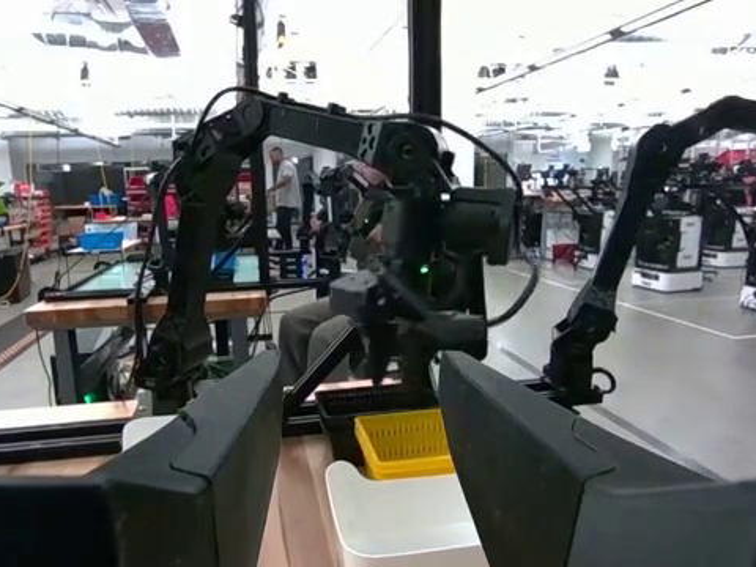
- the white basket at (x=402, y=518) in-plane end effector correction (m; positive means right and up): (+0.06, -0.32)
- fingers to the white basket at (x=402, y=518) forward along the tool axis (m): 0.28
